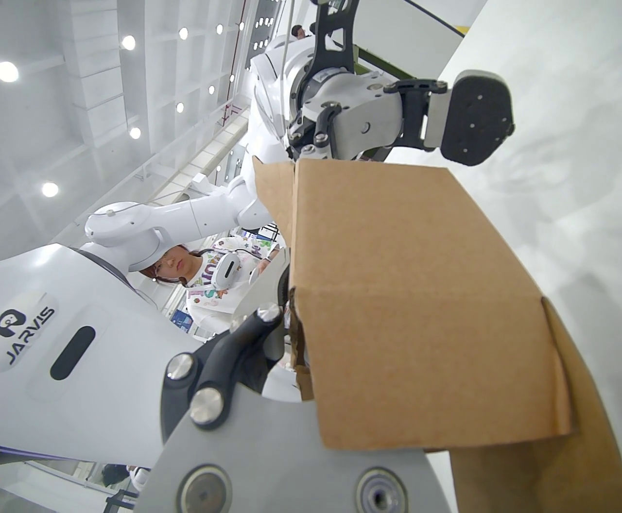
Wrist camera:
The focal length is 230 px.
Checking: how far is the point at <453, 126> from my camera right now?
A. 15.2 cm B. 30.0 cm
A. 15.2 cm
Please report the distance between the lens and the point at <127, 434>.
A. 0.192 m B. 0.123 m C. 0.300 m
C. 0.300 m
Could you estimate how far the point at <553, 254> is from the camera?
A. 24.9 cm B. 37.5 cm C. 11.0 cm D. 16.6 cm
D. 16.6 cm
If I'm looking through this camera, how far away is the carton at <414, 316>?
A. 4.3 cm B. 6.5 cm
B. 6.5 cm
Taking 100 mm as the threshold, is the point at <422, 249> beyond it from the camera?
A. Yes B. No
B. No
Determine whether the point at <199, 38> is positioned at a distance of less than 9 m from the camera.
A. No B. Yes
B. Yes
